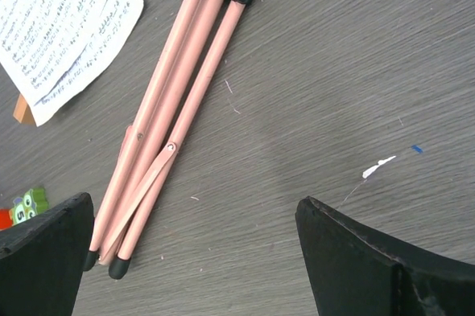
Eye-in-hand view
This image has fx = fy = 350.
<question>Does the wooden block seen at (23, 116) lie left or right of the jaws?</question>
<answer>Left</answer>
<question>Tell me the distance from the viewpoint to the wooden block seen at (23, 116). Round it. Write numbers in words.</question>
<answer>Forty-eight centimetres</answer>
